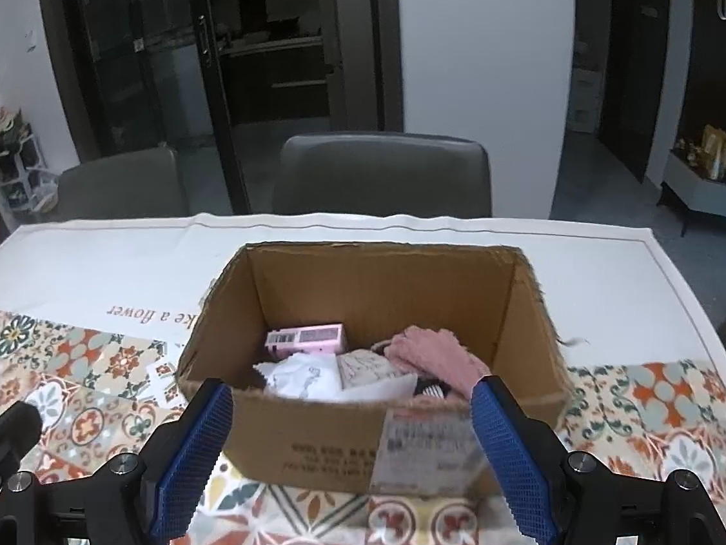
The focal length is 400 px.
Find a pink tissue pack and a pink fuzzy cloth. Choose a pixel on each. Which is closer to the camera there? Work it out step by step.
Pink tissue pack: at (307, 338), depth ≈ 35.5 cm
Pink fuzzy cloth: at (436, 357), depth ≈ 30.2 cm
Compare the depths: 30.2 < 35.5
Answer: pink fuzzy cloth
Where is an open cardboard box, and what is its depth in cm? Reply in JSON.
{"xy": [320, 444], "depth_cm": 23.3}
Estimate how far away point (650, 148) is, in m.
2.070
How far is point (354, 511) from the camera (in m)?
0.288
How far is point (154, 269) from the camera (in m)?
0.580
